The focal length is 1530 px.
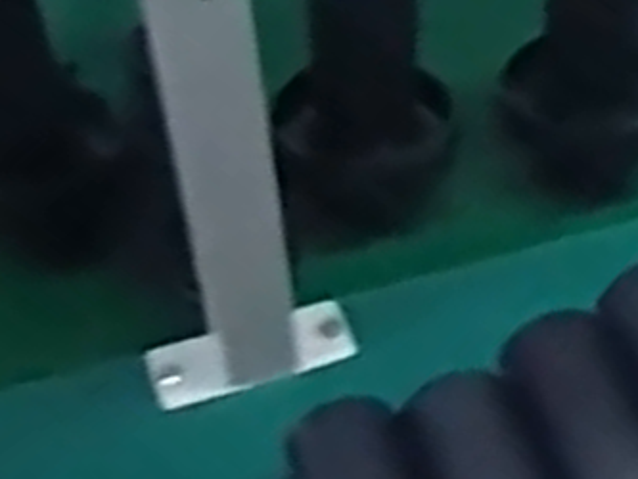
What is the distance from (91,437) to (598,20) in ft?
1.110

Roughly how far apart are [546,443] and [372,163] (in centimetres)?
21.5

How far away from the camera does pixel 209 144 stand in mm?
677

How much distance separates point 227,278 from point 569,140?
0.217m

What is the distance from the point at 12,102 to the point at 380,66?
0.191m

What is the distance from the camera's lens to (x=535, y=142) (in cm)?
83.7

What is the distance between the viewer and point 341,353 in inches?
30.74

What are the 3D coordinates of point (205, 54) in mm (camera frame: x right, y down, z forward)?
(-45, -73, 626)

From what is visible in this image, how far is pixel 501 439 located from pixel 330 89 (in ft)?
0.814

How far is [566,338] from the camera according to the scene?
0.700 m

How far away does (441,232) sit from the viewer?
0.848 m

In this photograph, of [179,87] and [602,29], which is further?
[602,29]

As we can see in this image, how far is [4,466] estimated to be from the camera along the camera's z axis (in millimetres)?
807

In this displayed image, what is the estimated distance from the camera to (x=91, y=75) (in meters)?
0.897

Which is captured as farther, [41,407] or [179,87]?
[41,407]

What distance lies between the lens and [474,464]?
0.660 m

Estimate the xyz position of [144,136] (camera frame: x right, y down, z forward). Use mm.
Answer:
(-90, -53, 816)

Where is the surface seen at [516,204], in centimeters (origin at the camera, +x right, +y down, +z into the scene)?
(11.0, -2.0, 85.3)

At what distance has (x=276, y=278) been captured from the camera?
29.44 inches

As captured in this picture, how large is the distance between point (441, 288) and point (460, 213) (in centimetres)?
6.9
